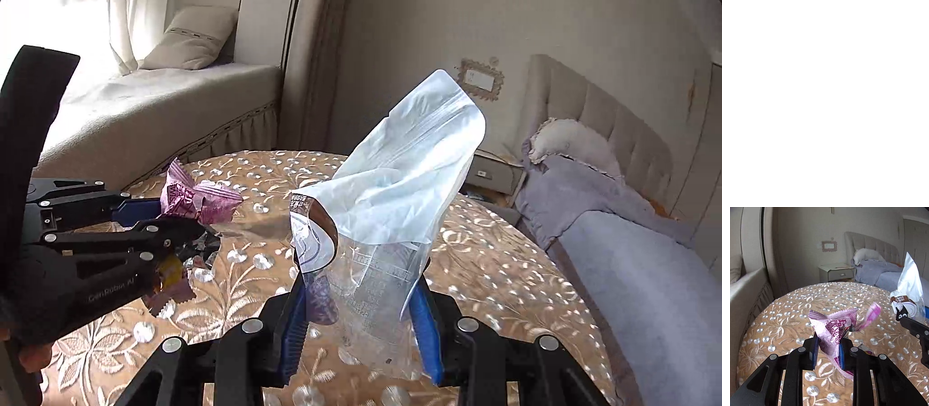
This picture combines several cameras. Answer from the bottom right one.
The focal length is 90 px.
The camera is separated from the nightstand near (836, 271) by 1221 mm.
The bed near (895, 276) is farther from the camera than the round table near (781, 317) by 612 mm.
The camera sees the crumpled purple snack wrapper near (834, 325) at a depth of 96 mm.
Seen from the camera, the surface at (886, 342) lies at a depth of 218 mm.
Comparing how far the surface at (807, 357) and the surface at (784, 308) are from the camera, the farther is the surface at (784, 308).
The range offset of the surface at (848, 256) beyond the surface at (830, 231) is 264 mm.
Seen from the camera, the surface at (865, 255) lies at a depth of 1295 mm.
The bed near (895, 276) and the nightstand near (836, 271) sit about 799 mm from each other.
